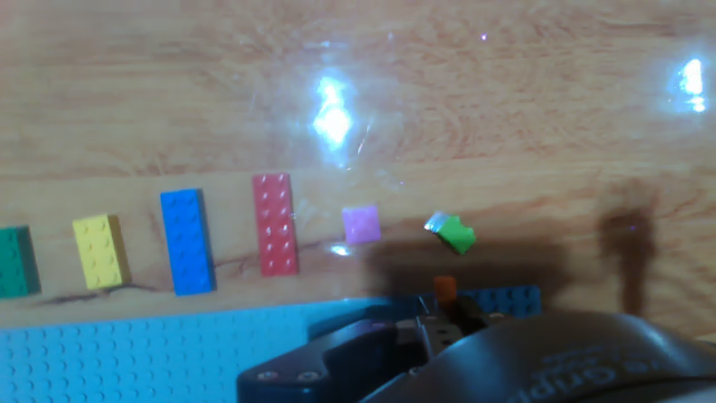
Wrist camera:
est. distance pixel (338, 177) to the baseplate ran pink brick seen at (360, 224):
26 mm
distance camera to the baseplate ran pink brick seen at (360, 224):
233 mm
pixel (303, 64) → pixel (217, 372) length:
150 mm
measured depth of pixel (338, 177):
241 mm
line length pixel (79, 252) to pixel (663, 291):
280 mm
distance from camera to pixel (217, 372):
239 mm
